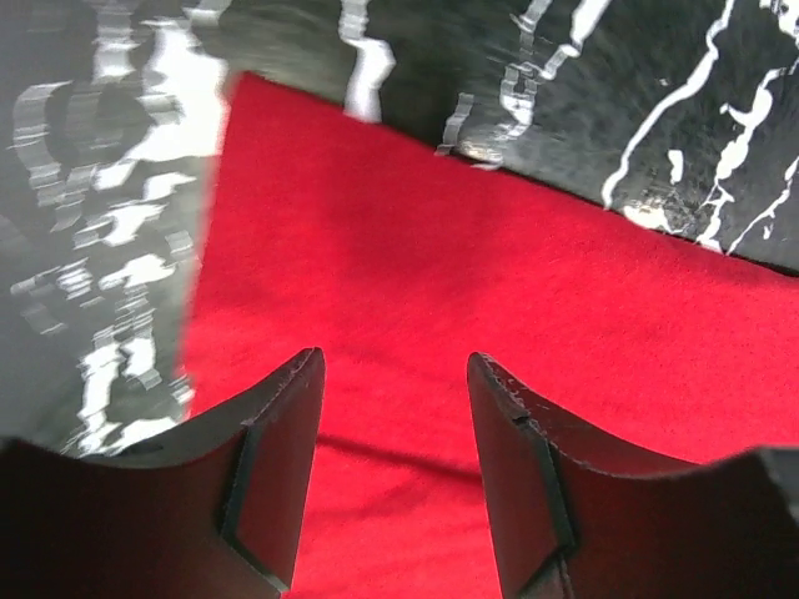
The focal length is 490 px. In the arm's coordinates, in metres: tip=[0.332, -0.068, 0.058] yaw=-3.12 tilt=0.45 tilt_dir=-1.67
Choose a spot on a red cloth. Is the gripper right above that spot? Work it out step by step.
Red cloth: pixel (367, 248)
Going straight down, the gripper lands at: (390, 313)
Error right in the image: about -0.008 m
Error up in the image: about 0.025 m
Image right, in the arm's axes = (cos(yaw), sin(yaw)) = (cos(-3.12), sin(-3.12)) = (-1.000, -0.022)
Image up, in the arm's axes = (-sin(yaw), cos(yaw)) = (0.022, -1.000)
Move = error right * image right + error up * image up = -0.008 * (-1.000, -0.022) + 0.025 * (0.022, -1.000) = (0.009, -0.025) m
New position = tip + move = (0.332, -0.068) + (0.009, -0.025) = (0.341, -0.093) m
Distance to move = sqrt(0.009^2 + (-0.025)^2) = 0.027 m
Lined up (within 0.02 m)? 0.027 >= 0.02, so no
